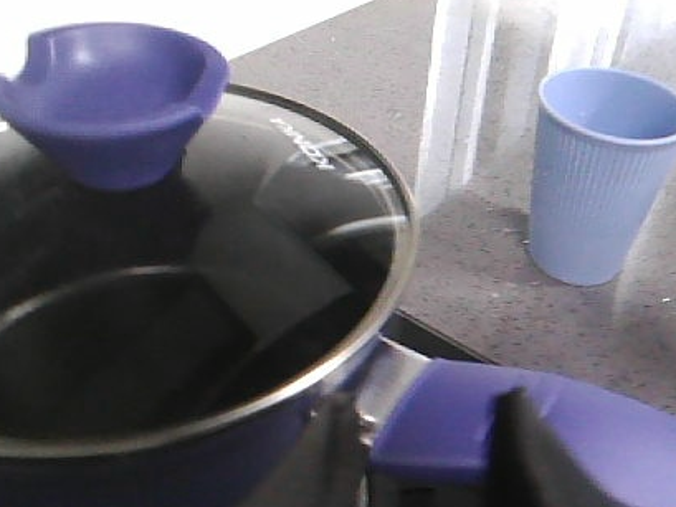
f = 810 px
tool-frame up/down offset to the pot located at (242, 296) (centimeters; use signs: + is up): -3
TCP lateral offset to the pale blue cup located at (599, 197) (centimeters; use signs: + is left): -9
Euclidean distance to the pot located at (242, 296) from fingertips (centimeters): 12
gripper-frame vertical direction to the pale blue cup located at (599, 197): down
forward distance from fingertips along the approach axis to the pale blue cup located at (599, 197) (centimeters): 30
